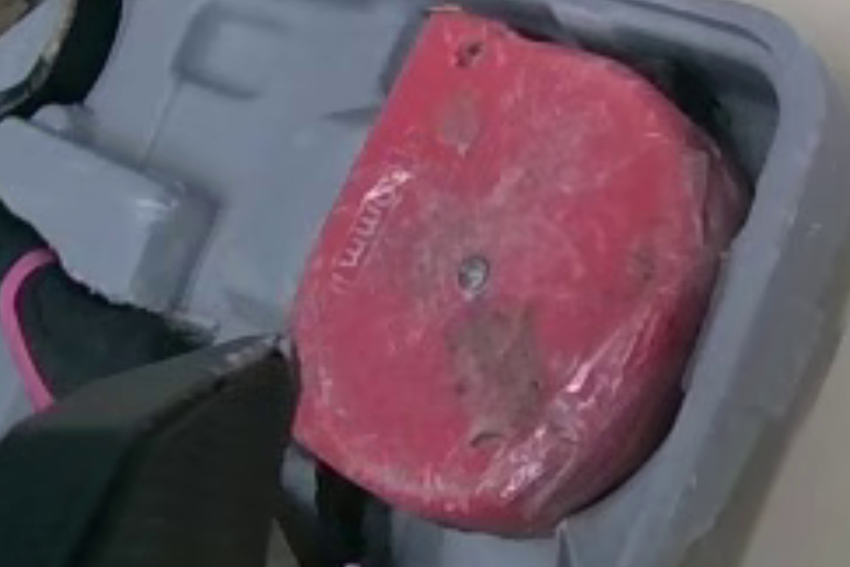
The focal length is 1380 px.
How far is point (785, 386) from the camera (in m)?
0.15
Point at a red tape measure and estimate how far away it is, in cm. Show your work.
Pixel: (512, 278)
Endpoints: (426, 520), (589, 51)
Apparent span = sqrt((589 - 426)^2 + (520 - 51)^2) = 497 px
True span: about 5.8 cm
Distance from the camera = focal length * true span / apparent span = 1380 * 5.8 / 497 = 16.1 cm
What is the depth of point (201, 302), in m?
0.21
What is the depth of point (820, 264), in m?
0.15
